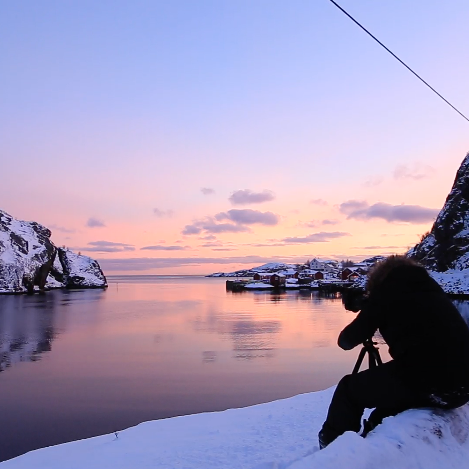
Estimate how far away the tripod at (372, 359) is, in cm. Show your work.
Endpoints: (351, 372), (382, 361)
Real size ≈ 29.3 cm
Size in pixels = √((382 − 351)² + (372 − 361)²) = 33 px
Focal length ≈ 490 px
Distance from the camera = focal length × real size ÷ size in pixels = 490 × 29.3 ÷ 33 = 435.1 cm
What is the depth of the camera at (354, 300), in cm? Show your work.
Endpoints: (341, 298), (367, 298)
Real size ≈ 22.6 cm
Size in pixels = 367 − 341 = 26 px
Distance from the camera = focal length × real size ÷ size in pixels = 490 × 22.6 ÷ 26 = 425.9 cm
